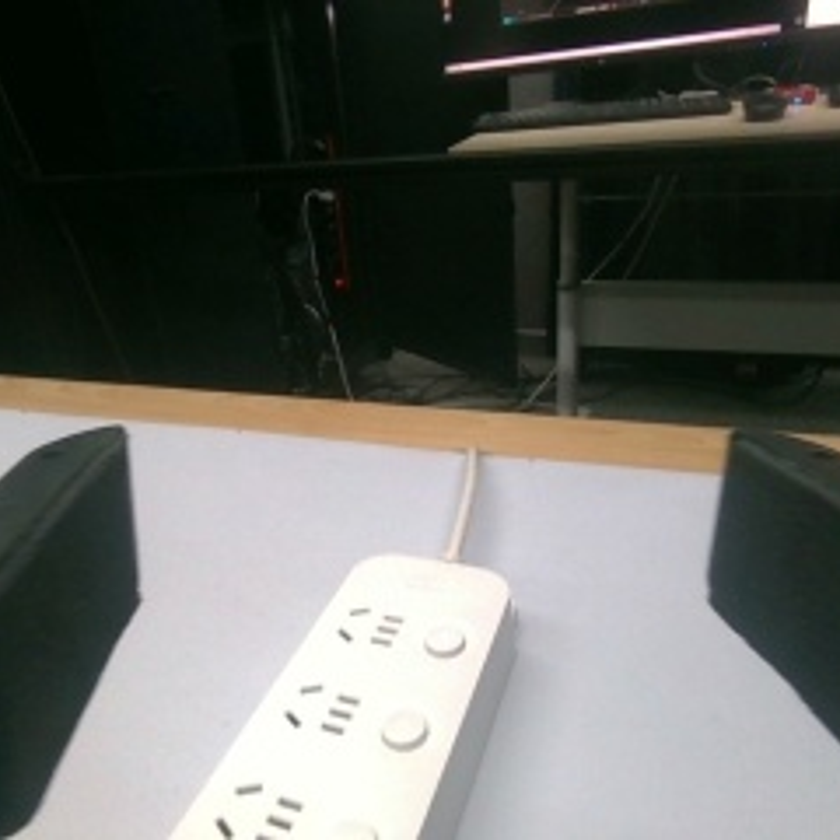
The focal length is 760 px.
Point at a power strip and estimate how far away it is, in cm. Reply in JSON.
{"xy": [358, 750], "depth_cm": 23.9}
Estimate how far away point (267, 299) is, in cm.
184.1
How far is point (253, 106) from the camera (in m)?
2.098
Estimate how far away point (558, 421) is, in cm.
53.2
